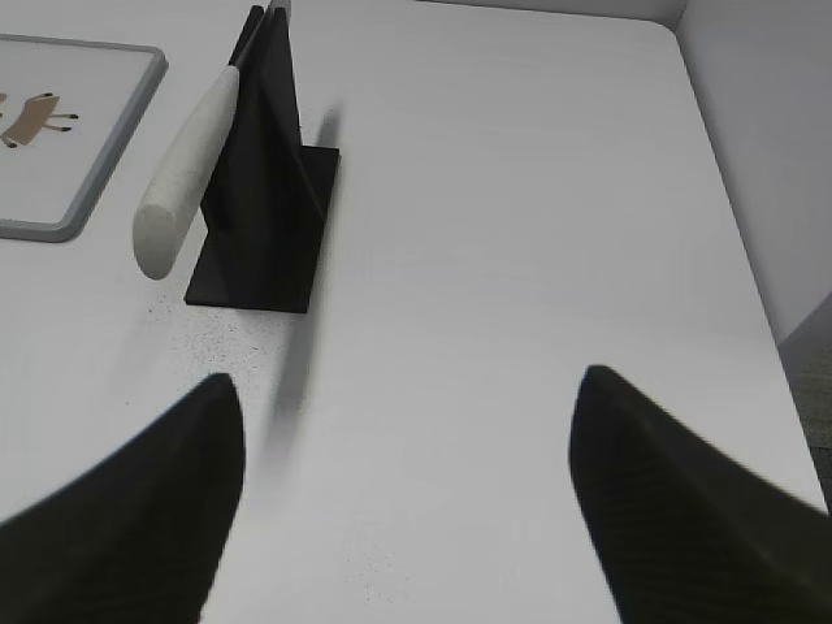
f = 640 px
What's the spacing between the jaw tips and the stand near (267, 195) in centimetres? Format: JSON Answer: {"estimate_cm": 29.7}
